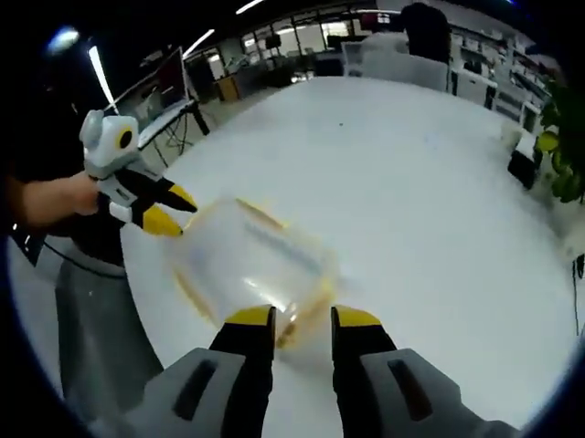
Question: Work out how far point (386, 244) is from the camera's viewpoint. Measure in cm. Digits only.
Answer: 21.5

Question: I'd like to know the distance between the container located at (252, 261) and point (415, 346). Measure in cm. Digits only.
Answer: 21.7

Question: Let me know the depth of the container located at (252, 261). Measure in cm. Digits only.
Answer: 24.3

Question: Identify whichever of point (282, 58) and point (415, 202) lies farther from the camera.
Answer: point (282, 58)

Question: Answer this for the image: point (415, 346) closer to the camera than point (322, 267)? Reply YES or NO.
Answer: YES

